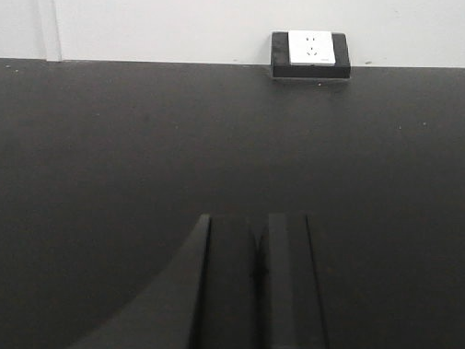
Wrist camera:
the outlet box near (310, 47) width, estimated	8.2 cm
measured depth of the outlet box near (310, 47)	85.8 cm
